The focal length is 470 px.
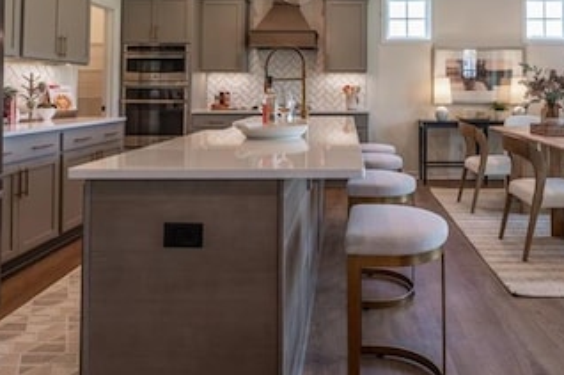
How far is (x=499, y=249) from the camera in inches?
132

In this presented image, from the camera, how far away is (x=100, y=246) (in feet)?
5.27

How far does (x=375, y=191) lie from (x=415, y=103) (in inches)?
159

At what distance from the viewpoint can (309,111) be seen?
6.34 meters

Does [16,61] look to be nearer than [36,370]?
No

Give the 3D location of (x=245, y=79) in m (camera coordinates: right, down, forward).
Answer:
(-0.46, -1.49, 6.46)

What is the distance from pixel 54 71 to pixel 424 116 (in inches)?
169

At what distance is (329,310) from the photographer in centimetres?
266

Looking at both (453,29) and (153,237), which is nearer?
(153,237)

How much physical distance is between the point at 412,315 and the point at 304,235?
0.81 metres

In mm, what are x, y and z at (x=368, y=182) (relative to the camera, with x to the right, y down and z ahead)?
(485, -36, 2581)

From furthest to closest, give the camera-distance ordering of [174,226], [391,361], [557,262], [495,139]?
[495,139]
[557,262]
[391,361]
[174,226]

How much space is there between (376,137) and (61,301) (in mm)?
4349

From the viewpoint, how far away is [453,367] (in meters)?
2.04

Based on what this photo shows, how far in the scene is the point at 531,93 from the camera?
371cm

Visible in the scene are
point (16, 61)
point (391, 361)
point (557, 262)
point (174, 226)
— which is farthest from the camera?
point (16, 61)

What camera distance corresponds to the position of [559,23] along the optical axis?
571 centimetres

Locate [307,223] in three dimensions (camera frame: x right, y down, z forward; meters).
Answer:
(0.14, 0.16, 2.37)

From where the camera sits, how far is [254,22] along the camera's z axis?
6258 mm

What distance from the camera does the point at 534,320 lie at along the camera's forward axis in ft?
7.75

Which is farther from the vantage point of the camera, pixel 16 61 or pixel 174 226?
pixel 16 61

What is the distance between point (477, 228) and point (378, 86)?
2903mm

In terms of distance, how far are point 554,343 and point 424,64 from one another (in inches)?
183
